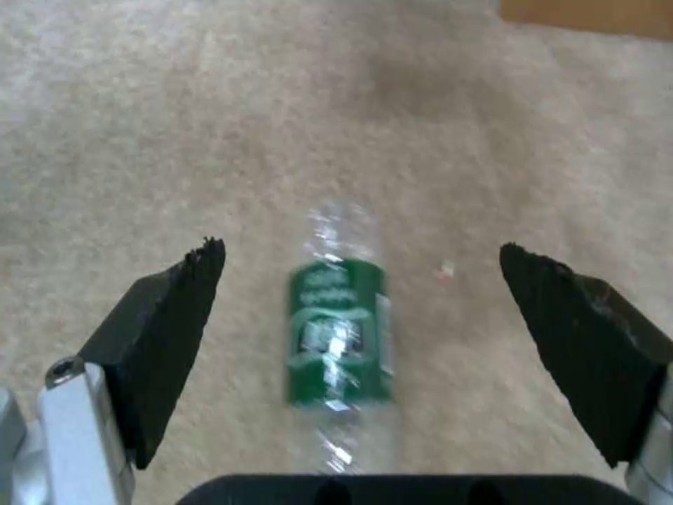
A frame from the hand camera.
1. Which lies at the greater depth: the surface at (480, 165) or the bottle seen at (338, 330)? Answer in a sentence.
Comparing the surface at (480, 165) with the bottle seen at (338, 330), the object at greater depth is the surface at (480, 165).
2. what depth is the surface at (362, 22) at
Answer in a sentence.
The camera is separated from the surface at (362, 22) by 37.0 centimetres.
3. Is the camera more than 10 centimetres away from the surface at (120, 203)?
Yep
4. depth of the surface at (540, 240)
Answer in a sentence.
The surface at (540, 240) sits 30.6 centimetres from the camera.
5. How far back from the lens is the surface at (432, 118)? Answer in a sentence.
The image puts the surface at (432, 118) at a depth of 33.7 centimetres.
